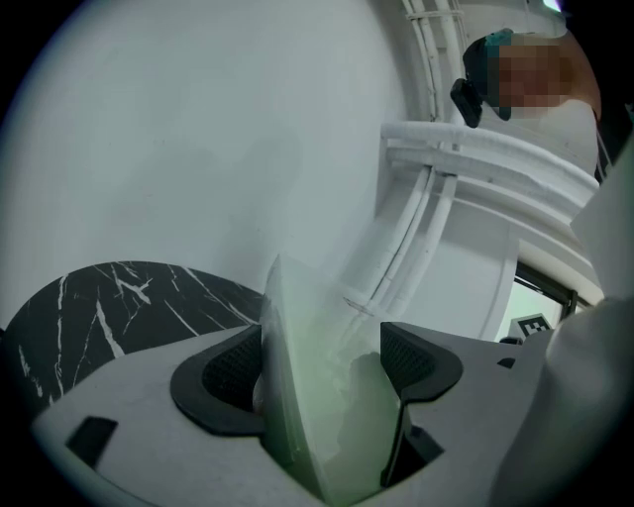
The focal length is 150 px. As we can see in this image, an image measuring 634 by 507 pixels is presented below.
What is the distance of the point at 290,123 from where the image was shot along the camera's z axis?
18.03 inches

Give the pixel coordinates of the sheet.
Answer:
[318, 396]

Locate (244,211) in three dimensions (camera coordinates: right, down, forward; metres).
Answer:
(-0.264, -0.148, 0.482)

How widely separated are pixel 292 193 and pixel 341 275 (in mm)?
761

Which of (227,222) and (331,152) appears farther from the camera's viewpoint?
(331,152)

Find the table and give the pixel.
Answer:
(108, 307)

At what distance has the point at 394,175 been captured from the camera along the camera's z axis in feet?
4.051

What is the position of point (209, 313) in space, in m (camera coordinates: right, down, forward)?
(-0.256, 0.139, 0.290)

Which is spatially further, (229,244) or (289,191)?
(289,191)

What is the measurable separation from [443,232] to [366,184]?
678 millimetres

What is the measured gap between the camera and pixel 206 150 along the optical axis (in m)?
0.320

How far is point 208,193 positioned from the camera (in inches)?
14.80

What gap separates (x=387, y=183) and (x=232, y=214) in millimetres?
1264

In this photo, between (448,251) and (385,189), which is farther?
(385,189)

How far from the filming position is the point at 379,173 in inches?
41.04

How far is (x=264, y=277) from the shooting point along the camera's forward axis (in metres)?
0.644

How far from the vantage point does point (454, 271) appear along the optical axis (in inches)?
31.76

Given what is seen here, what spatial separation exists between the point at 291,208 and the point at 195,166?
1.264ft

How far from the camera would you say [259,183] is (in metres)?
0.482
